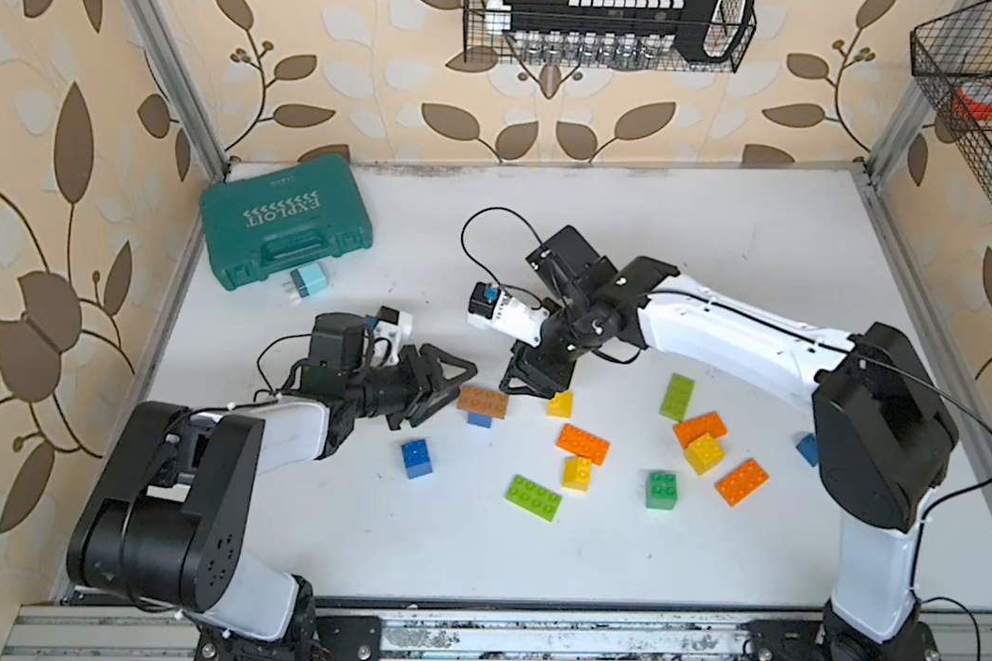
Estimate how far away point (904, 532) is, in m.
0.518
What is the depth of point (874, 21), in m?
1.041
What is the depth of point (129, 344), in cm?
100.1
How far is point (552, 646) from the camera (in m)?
0.761
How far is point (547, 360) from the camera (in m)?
0.784
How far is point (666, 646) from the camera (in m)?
0.764
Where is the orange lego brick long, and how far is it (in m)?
(573, 438), 0.906 m
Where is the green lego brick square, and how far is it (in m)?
(663, 485), 0.840 m
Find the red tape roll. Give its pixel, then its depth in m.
(975, 99), 0.888 m
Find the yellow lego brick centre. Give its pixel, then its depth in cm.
(575, 476), 86.8 cm
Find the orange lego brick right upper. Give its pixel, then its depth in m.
(694, 429), 0.918 m
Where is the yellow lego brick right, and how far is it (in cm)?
(704, 454), 86.2 cm
